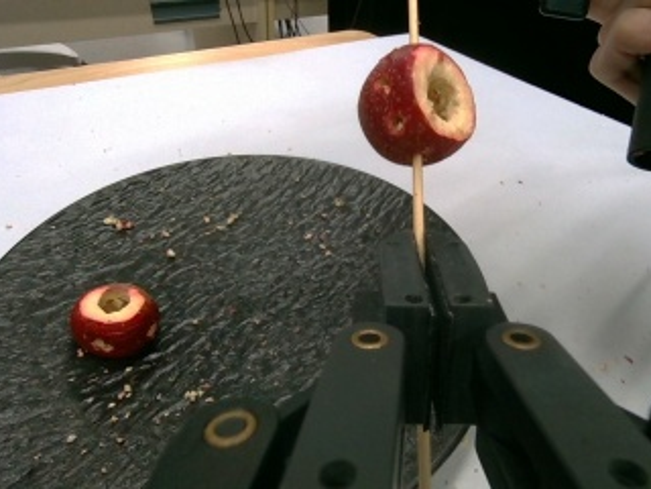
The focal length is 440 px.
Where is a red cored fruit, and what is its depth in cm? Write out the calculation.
Location: (114, 310)
Opposite edges: (114, 284), (114, 357)
Size in the image = 357 - 284 = 73 px
True size: about 2.8 cm
Distance = focal length * true size / size in the image = 440 * 2.8 / 73 = 16.9 cm
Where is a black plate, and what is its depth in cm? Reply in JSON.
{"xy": [49, 428], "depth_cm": 13.9}
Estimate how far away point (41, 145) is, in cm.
28.7
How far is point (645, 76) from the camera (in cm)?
14.1
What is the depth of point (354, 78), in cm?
43.7
